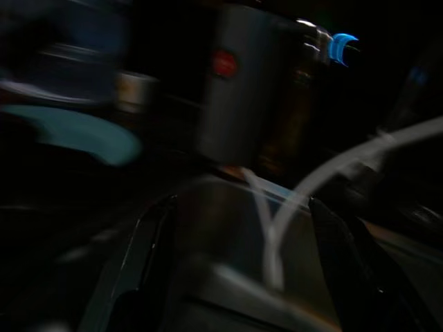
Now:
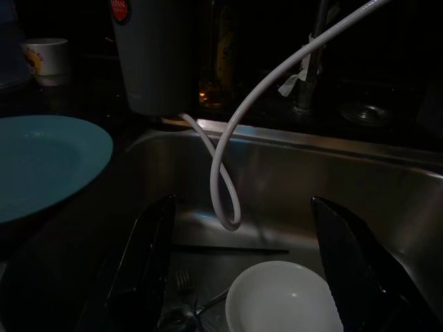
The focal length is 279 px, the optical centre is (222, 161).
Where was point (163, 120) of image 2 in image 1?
[221, 168]
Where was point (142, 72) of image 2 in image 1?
[223, 122]
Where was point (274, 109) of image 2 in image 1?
[331, 187]
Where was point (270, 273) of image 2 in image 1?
out of view
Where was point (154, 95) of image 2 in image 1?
[226, 145]
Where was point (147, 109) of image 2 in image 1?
[215, 155]
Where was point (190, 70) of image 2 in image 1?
[263, 131]
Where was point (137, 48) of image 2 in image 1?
[226, 101]
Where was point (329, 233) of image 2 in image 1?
on the gripper
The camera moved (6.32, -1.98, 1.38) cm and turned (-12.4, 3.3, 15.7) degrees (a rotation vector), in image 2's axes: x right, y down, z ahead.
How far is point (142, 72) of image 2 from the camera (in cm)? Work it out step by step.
Match in image 1: (223, 122)
Lens distortion: small
With the camera's turn undone = (223, 122) rotated by (12.4, -3.3, -15.7) degrees = (187, 62)
Shift in x = 187 - 142 = 45 px
Pixels from centre = 187 - 222 = -35 px
Depth = (focal length * move right - pixels from centre * move ahead) / shift = (279 * 6.32 - (-35) * 1.38) / 45 = (1763.28 - (-48.3)) / 45 = 1811.58 / 45 = 40.3 cm
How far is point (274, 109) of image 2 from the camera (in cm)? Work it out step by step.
Match in image 1: (331, 187)
Lens distortion: small
With the camera's turn undone = (331, 187) rotated by (12.4, -3.3, -15.7) degrees = (309, 99)
Shift in x = 309 - 274 = 35 px
Pixels from centre = 309 - 222 = 87 px
Depth = (focal length * move right - pixels from centre * move ahead) / shift = (279 * 6.32 - 87 * 1.38) / 35 = (1763.28 - 120.06) / 35 = 1643.22 / 35 = 46.9 cm
